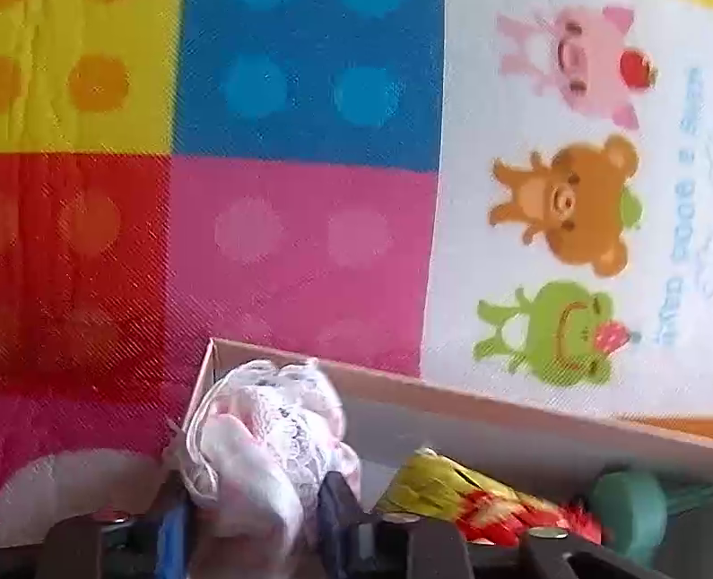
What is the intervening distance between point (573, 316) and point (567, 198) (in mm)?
49

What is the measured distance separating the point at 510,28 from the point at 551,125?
0.139 ft

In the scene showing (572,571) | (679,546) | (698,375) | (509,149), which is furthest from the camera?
(698,375)

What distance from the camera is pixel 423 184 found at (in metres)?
0.252

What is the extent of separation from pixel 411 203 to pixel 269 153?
2.22 inches

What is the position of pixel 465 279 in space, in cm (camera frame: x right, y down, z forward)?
(4.3, -0.4, 26.2)

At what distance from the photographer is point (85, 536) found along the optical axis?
81 millimetres

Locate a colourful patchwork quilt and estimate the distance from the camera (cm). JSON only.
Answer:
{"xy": [305, 38], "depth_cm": 23.8}

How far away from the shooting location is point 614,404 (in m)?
0.274

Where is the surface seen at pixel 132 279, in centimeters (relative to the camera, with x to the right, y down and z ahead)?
(-8.4, -0.4, 24.0)

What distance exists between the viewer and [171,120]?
0.766 feet

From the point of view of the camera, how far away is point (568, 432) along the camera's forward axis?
0.652 feet

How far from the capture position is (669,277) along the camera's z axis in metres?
0.276

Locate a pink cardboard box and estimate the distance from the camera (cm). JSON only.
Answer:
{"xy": [555, 419], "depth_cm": 19.5}

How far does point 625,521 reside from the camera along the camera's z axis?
0.644 ft

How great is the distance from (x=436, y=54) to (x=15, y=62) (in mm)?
161

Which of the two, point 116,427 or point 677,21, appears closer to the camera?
point 116,427

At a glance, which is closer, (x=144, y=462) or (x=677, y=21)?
(x=144, y=462)

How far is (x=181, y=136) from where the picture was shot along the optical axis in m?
0.235
